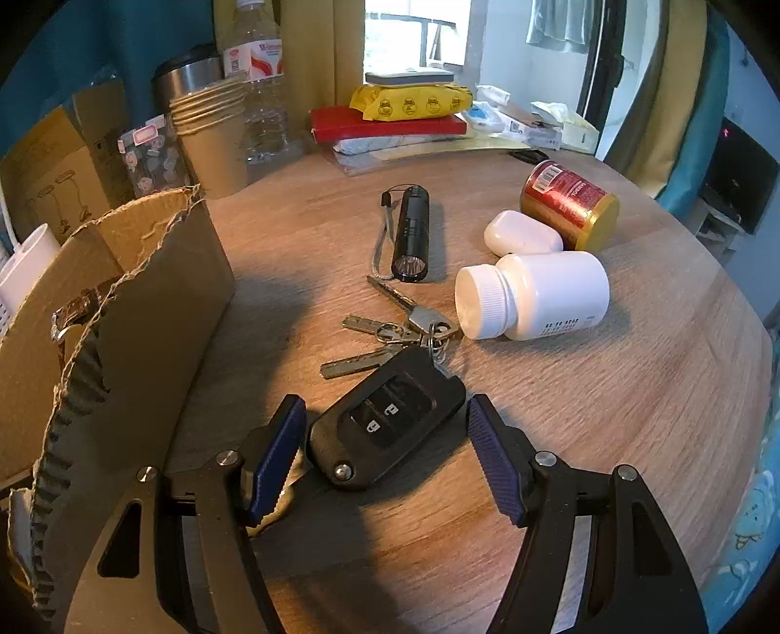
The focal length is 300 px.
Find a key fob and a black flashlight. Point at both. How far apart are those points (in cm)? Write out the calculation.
Key fob: at (364, 434), depth ≈ 10.3 cm
Black flashlight: at (410, 256), depth ≈ 16.6 cm
Offset in the image plane ≈ 8.0 cm
Depth offset = 16.6 - 10.3 = 6.3 cm
Straight-line distance = √(offset in the image plane² + depth offset²) = √(8.0² + 6.3²) = 10.2 cm
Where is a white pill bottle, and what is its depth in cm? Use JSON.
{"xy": [524, 298], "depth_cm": 12.1}
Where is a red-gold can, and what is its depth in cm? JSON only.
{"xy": [564, 201], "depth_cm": 16.7}
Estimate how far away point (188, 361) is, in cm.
12.2
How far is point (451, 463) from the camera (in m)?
0.111
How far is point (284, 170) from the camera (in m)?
0.285
